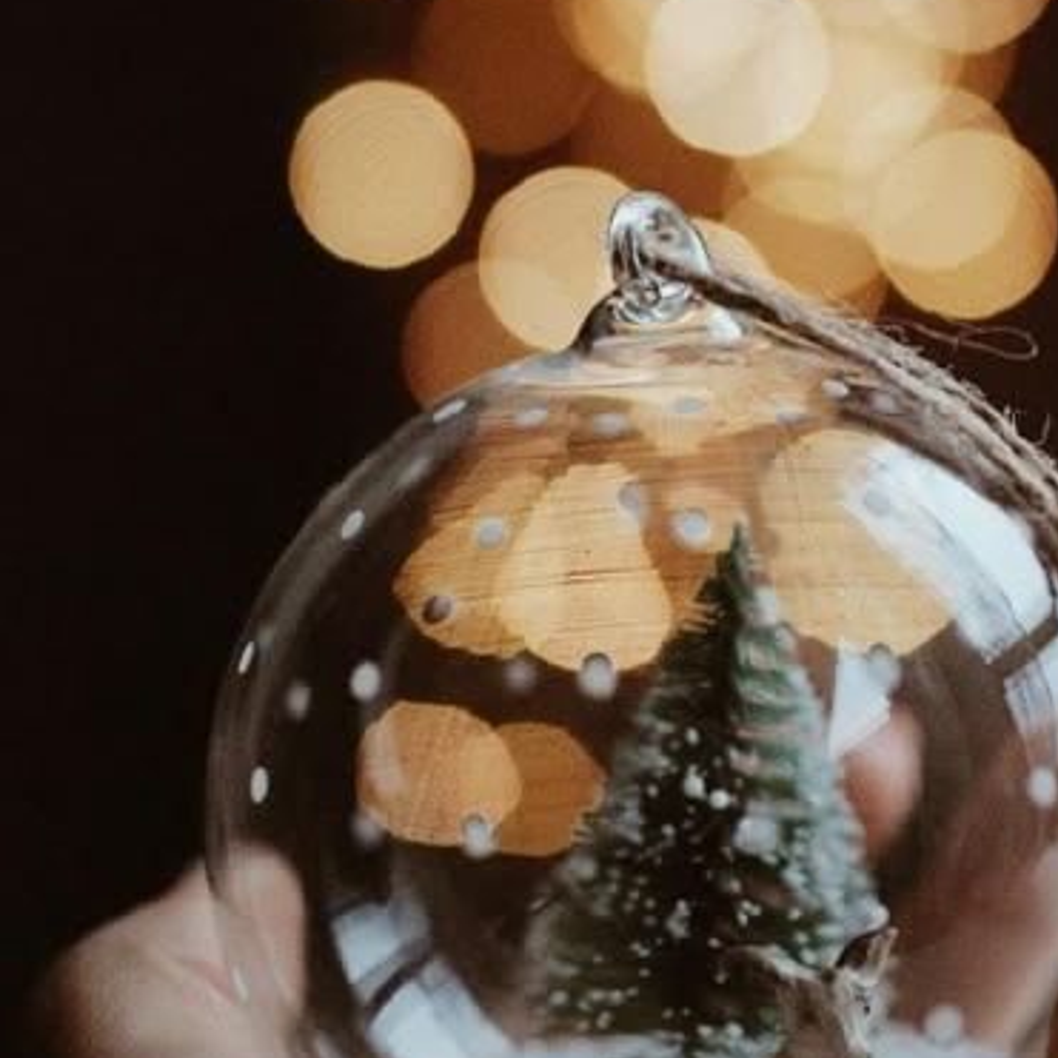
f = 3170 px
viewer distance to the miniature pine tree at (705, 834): 11 inches
